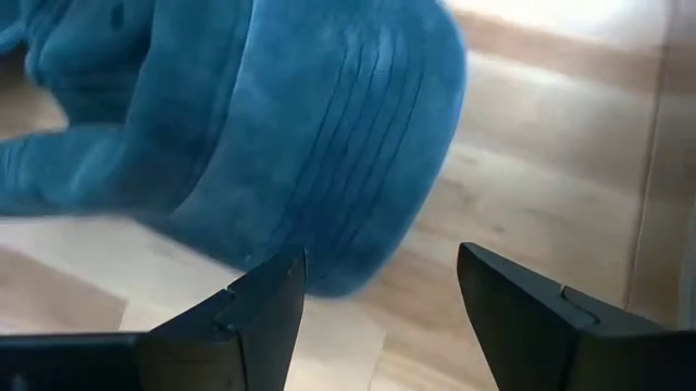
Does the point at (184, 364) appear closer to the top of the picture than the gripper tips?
no
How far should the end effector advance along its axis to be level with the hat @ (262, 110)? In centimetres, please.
roughly 2.1 cm
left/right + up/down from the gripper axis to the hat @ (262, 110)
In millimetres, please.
left: 41 mm / up: 42 mm
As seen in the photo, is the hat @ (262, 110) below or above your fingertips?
above
